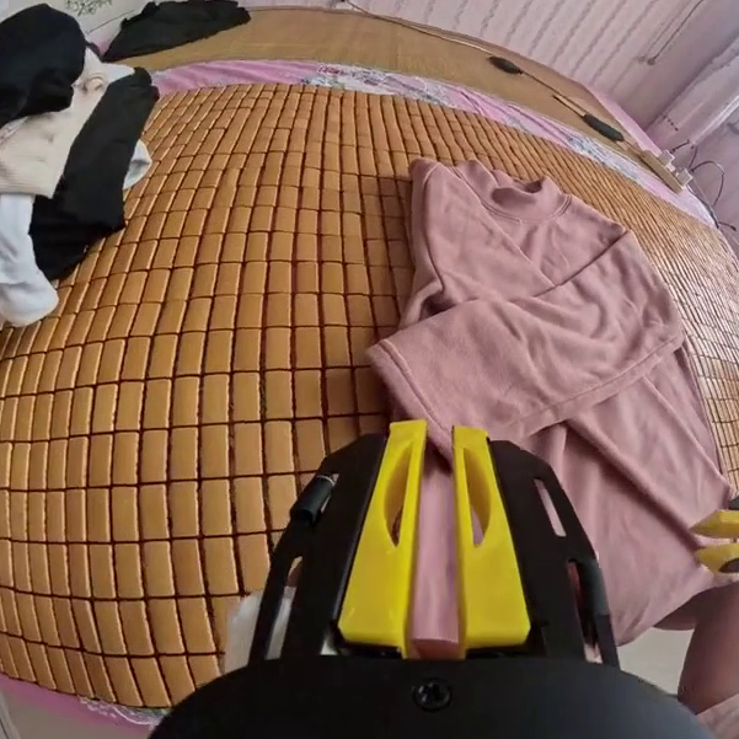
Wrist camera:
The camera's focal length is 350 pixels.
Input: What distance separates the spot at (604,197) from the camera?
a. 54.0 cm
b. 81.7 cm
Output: a
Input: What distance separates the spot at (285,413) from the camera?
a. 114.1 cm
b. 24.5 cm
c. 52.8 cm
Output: b
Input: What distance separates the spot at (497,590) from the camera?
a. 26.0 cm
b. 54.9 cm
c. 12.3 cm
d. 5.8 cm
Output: d
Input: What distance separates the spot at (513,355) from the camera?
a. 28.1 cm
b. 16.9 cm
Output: a
